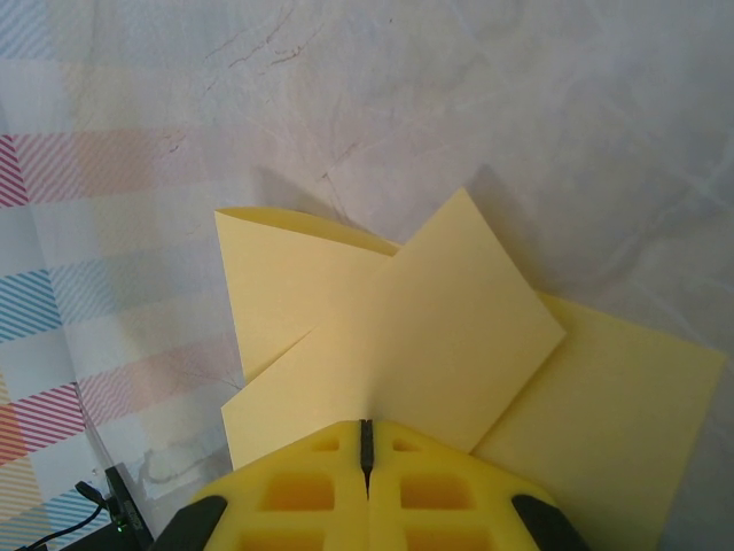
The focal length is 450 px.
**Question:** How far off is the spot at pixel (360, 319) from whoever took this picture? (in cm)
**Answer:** 8.3 centimeters

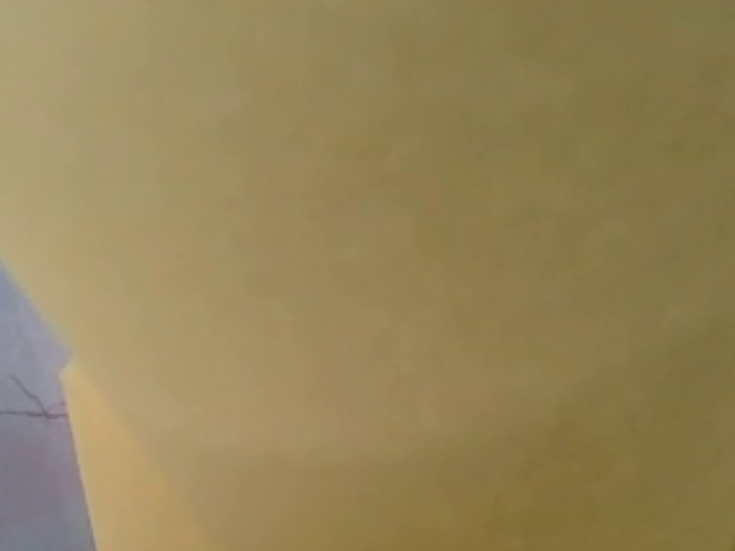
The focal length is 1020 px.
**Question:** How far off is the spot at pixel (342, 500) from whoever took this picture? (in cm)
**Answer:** 7.6 centimeters

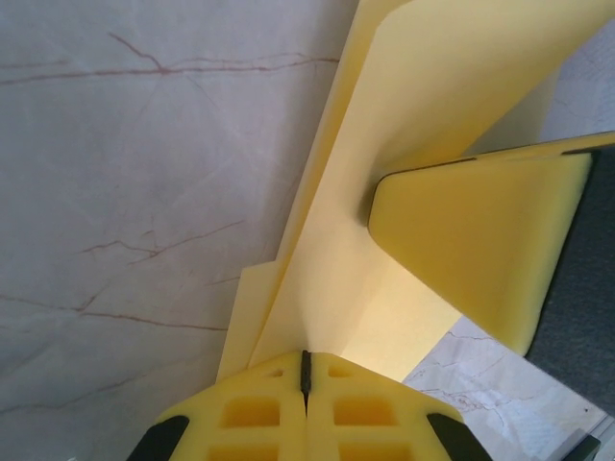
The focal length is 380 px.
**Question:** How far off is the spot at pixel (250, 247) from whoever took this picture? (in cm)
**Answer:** 7.5 centimeters

